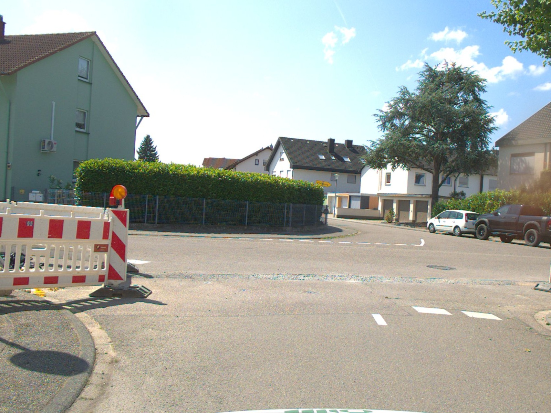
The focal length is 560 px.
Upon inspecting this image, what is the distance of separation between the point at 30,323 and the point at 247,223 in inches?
723

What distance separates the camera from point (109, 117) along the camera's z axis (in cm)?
3392

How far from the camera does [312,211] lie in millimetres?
29846

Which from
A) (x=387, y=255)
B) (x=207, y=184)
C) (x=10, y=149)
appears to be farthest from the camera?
(x=10, y=149)

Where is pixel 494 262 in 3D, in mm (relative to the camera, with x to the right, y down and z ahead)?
(6111, 1502, 15304)

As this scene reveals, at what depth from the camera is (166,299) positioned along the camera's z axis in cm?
813

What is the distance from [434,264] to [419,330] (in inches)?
313

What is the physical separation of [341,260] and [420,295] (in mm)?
4390

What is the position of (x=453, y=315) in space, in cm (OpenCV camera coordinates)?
(254, 148, 787)

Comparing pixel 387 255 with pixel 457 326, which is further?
pixel 387 255

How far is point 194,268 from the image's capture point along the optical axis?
444 inches

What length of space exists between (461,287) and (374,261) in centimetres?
362

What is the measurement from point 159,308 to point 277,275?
3491mm

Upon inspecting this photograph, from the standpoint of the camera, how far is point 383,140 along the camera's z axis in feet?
148

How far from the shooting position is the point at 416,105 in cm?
4268

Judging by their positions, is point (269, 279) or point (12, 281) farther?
point (269, 279)

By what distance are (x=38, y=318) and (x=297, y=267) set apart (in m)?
5.95

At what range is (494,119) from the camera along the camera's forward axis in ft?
148

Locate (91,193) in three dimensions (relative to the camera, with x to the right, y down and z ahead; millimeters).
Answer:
(-7115, -475, 21799)

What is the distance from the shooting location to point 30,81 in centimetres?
2770

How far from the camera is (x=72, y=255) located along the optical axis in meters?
10.7

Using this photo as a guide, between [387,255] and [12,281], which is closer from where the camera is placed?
[12,281]

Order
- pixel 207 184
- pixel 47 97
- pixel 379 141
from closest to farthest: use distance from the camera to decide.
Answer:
pixel 207 184 < pixel 47 97 < pixel 379 141
